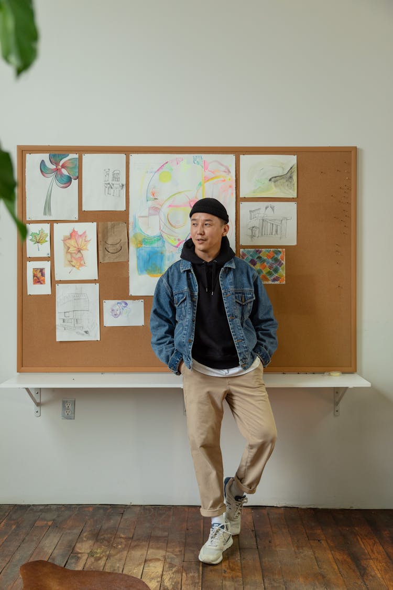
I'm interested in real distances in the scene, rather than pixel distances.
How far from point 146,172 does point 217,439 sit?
1485 mm

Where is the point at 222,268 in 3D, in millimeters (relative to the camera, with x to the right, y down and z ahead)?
(129, -133, 2494)

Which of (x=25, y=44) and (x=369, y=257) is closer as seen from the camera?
(x=25, y=44)

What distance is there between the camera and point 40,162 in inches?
111

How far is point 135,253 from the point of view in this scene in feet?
9.27

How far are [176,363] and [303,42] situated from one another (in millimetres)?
1902

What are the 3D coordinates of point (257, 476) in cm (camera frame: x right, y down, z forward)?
(29, 87, 242)

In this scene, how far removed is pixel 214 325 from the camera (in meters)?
2.46

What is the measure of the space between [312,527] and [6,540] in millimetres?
1556

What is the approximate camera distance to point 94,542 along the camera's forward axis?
8.11ft

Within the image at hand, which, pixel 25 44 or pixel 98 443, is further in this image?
pixel 98 443

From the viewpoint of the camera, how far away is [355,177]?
9.21 feet

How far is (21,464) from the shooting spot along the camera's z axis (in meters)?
2.91

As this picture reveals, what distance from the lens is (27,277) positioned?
2.86 metres

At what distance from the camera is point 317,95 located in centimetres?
281

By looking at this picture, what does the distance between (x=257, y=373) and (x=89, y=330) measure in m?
0.99

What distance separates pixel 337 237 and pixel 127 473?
1.81 m

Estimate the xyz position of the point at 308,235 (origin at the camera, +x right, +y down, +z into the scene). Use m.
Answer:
(0.63, -0.33, 2.82)

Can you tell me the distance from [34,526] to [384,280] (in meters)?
2.33

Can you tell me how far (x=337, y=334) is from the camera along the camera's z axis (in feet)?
9.32
